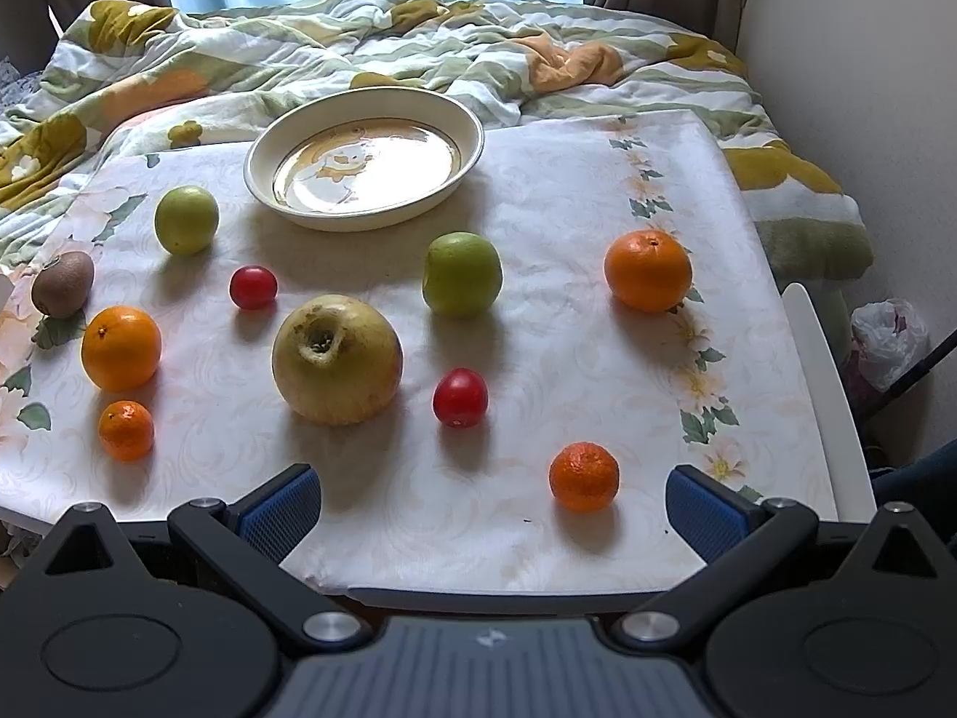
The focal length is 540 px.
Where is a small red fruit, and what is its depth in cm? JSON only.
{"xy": [459, 397], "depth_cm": 28.5}
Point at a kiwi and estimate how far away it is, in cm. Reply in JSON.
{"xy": [59, 292], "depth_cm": 31.7}
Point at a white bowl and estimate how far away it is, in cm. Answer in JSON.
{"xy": [402, 151], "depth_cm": 44.5}
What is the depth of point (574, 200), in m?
0.420
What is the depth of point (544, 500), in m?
0.272
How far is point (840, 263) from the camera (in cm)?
57.1
